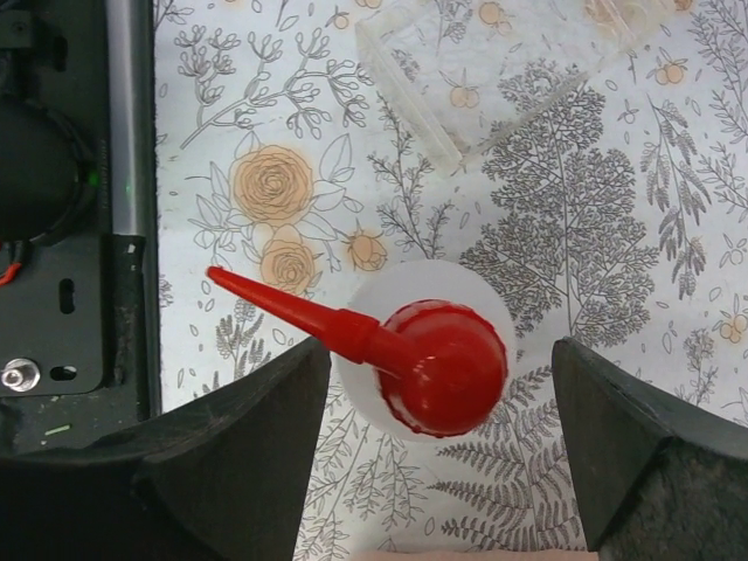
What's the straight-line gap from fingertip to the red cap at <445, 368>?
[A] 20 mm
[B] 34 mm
B

